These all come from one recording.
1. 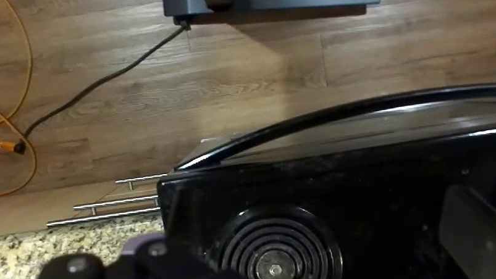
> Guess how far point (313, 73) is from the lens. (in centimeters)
153 cm.
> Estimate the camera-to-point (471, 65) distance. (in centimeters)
153 cm.
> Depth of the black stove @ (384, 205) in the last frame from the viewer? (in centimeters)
63 cm.
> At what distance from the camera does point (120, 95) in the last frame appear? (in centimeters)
151 cm.
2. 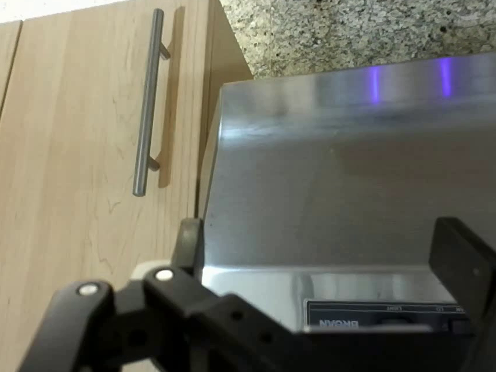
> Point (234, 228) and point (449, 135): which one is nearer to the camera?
Point (449, 135).
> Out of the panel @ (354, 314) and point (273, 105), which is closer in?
Point (273, 105).
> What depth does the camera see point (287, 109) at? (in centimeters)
24 cm.
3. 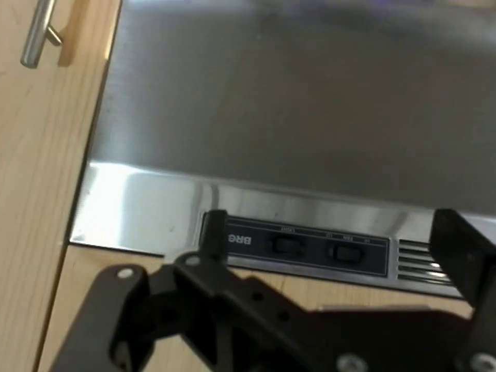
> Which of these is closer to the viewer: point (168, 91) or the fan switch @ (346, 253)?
Point (168, 91).
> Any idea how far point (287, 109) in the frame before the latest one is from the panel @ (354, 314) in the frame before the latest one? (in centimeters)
18 cm.
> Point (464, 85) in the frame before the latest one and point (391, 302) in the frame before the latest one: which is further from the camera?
Point (391, 302) in the frame before the latest one.
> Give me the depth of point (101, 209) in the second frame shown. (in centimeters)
42 cm.
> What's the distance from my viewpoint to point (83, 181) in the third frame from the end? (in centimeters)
153 cm.
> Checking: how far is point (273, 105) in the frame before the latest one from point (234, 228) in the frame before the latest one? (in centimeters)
11 cm.
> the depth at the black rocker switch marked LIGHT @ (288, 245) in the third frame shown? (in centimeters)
29 cm.
